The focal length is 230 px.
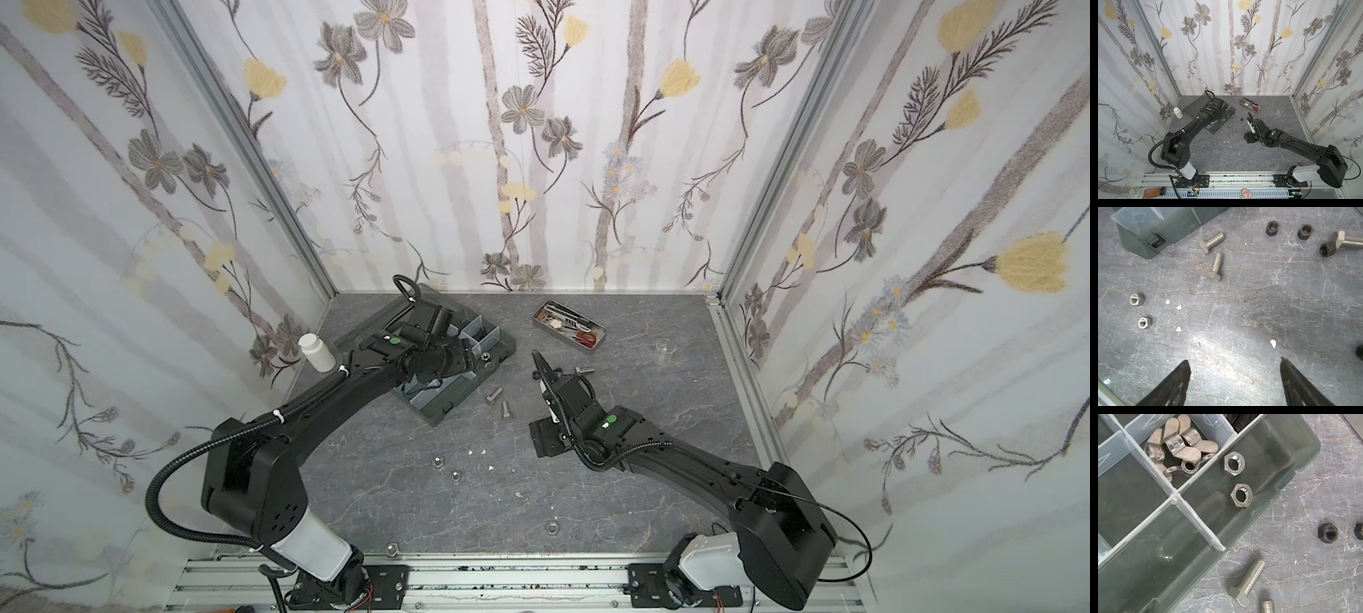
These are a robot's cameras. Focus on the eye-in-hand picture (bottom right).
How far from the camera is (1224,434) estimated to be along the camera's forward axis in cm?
21.2

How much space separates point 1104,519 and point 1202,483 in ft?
0.34

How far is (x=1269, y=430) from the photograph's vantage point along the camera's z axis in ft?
0.90

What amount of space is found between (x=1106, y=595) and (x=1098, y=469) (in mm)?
111

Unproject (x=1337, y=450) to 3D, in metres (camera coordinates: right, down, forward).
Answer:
(0.142, -0.078, 0.307)

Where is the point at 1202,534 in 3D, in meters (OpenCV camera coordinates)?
(-0.030, 0.021, 0.241)

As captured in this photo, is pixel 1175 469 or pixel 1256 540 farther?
pixel 1256 540

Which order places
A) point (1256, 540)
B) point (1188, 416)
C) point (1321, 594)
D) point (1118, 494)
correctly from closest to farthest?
point (1118, 494) → point (1188, 416) → point (1256, 540) → point (1321, 594)

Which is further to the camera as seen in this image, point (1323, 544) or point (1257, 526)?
point (1323, 544)

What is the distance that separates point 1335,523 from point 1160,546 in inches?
8.62

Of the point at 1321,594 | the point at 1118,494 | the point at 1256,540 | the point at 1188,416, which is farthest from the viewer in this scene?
the point at 1321,594

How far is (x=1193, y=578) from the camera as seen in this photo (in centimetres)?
20.1

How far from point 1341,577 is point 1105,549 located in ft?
0.90

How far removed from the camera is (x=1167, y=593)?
0.724 ft

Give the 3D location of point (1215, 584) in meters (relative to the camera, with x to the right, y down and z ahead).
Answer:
(-0.017, 0.072, 0.247)

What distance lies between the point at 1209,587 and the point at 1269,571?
0.238 ft

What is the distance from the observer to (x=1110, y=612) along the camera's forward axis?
0.21 meters

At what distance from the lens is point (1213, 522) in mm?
248

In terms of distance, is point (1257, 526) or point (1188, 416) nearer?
point (1188, 416)

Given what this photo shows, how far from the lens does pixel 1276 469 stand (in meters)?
0.27

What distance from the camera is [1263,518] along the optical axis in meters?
0.27

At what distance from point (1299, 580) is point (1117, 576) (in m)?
0.20

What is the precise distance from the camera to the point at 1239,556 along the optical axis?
0.26 m
